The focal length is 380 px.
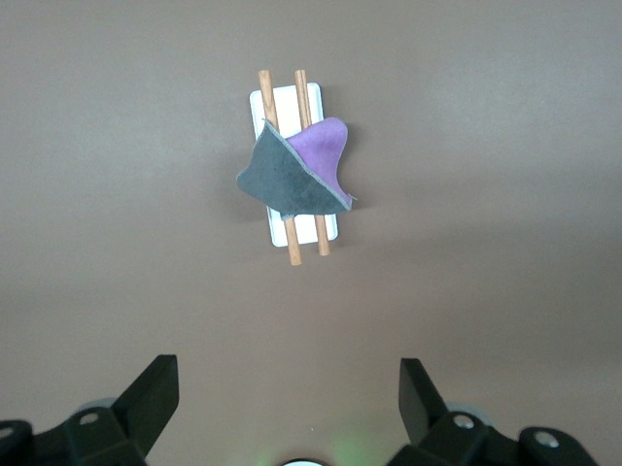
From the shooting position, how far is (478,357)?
66.3cm

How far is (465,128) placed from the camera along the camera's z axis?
58.5 centimetres

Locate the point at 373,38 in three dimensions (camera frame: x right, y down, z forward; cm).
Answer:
(8.9, -29.6, 55.6)

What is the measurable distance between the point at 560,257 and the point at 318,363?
449mm

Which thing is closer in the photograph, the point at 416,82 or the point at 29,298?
the point at 416,82

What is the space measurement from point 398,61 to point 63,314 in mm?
681

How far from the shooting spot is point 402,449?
89mm

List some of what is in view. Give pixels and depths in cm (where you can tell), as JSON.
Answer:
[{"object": "towel", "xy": [296, 175], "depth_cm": 46.2}, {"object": "rack", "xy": [313, 226]}]

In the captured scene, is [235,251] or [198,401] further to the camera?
[198,401]

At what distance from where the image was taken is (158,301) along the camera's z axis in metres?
0.63

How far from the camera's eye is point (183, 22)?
1.795 ft

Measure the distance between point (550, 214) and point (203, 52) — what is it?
604 mm

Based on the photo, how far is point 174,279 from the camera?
24.58 inches

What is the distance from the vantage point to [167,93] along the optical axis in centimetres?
56.7

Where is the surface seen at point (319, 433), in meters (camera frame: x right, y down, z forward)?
(0.010, 0.361, 0.688)

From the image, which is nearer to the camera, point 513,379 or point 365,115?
point 365,115

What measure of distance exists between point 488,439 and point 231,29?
60.0 centimetres

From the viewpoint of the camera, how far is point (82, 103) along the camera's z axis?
566 millimetres
